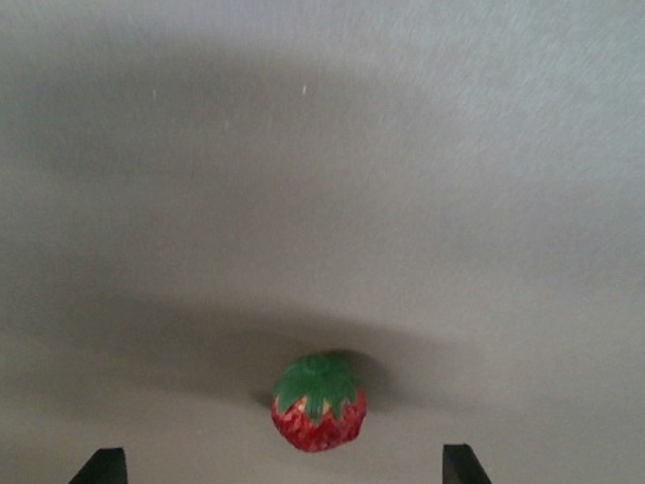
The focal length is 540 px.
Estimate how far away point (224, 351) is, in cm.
19.2
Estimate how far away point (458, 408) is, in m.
0.197
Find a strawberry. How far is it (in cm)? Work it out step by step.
Position in the image: (319, 405)
Endpoints: (300, 360), (335, 447)
Apparent size = sqrt((335 - 300)**2 + (447 - 360)**2) = 94 px
Actual size ~ 3.1 cm
Distance = focal length * actual size / apparent size = 540 * 3.1 / 94 = 17.8 cm
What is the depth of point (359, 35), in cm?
15.6
